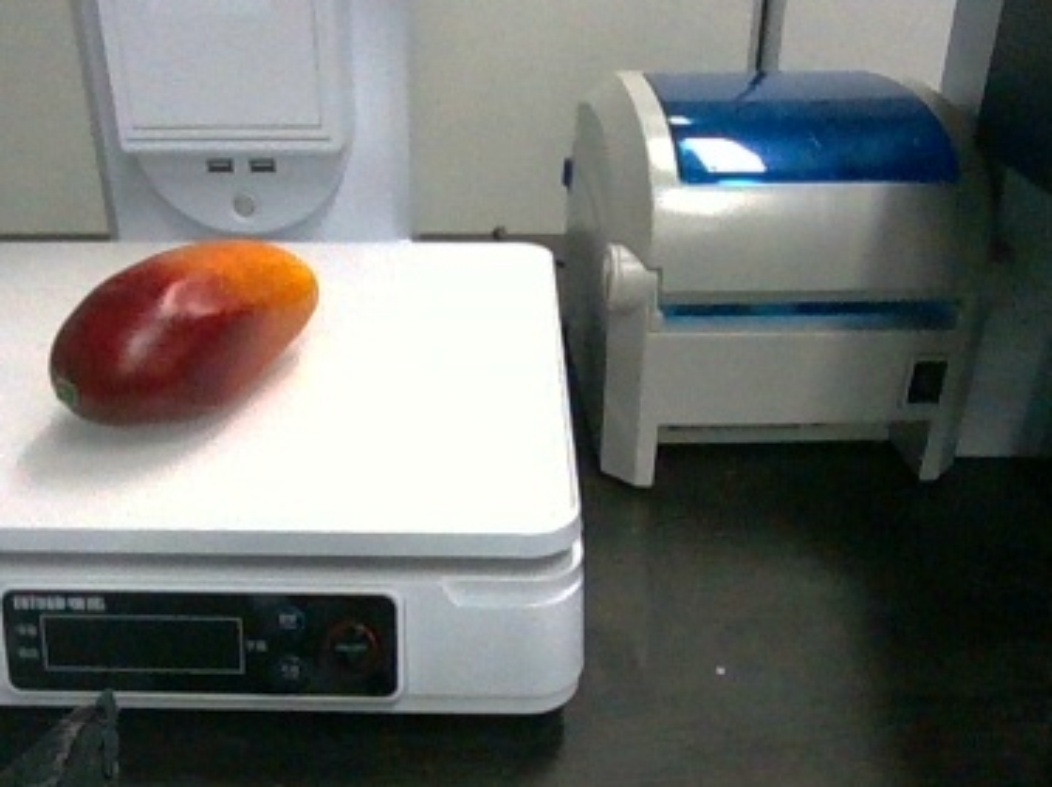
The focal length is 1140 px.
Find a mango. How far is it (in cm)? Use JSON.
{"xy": [170, 339], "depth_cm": 39.8}
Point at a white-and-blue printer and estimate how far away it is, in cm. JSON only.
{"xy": [777, 229], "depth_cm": 49.5}
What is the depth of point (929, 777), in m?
0.395
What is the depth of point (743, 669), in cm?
44.5
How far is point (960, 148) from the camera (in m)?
0.502
